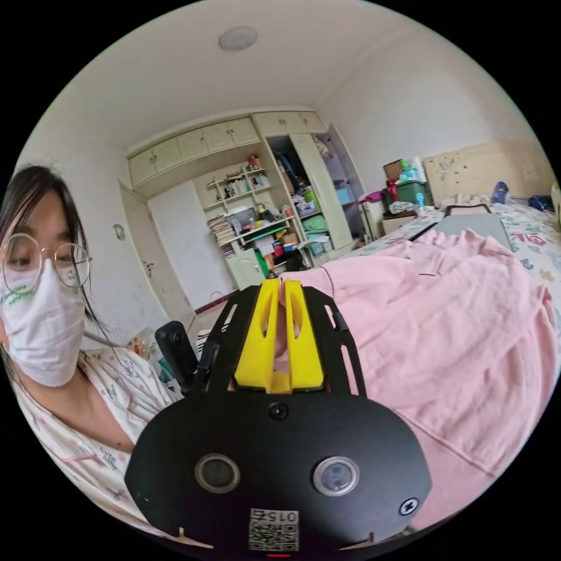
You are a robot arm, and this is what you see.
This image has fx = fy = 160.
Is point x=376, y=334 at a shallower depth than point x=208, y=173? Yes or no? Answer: Yes
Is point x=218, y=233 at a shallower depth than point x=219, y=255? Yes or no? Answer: Yes
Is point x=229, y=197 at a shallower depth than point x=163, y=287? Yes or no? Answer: No
